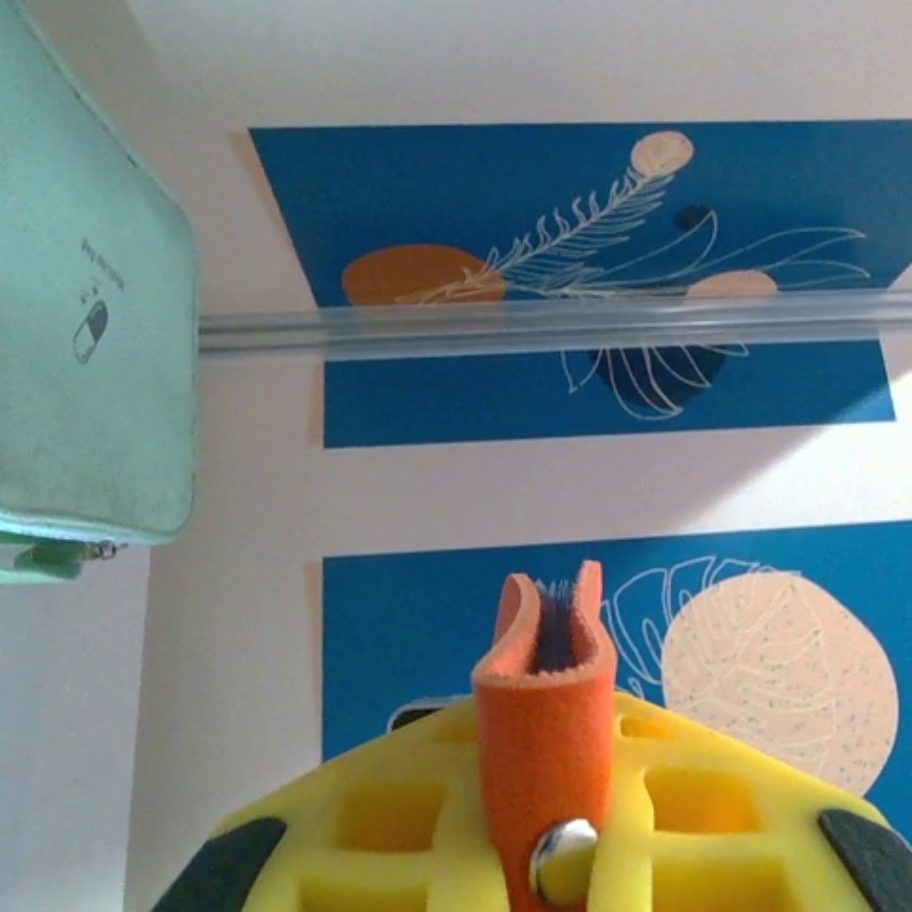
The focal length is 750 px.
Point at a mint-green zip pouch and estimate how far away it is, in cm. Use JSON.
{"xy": [63, 247], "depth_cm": 33.8}
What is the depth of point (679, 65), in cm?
51.1
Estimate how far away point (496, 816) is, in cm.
6.0
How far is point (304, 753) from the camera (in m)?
0.663
